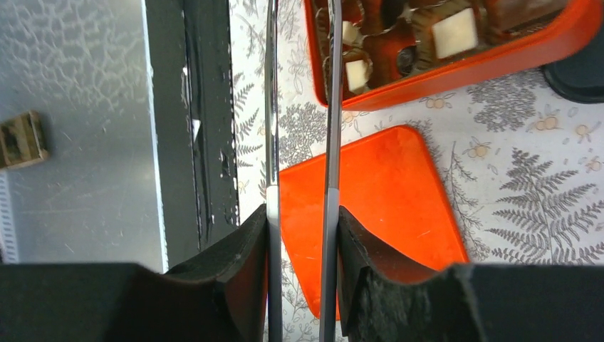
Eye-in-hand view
So how far away from us is the spot at (x=156, y=268) in this picture? It's 44.4 cm away.
Give the depth of the spot at (x=582, y=198) relative to the camera. It's roughly 27.3 cm from the lens.
Which of these is closer to the viewer: the spot at (x=486, y=244) or the spot at (x=352, y=299)? That would be the spot at (x=352, y=299).
is the spot at (x=240, y=278) behind the spot at (x=28, y=201) depth-wise
Return a boolean. False
I'd like the distance from the camera to the spot at (x=120, y=22). 41.3 cm.
what's the real distance the spot at (x=156, y=268) to the spot at (x=120, y=22) Best guess: 34.6 cm.
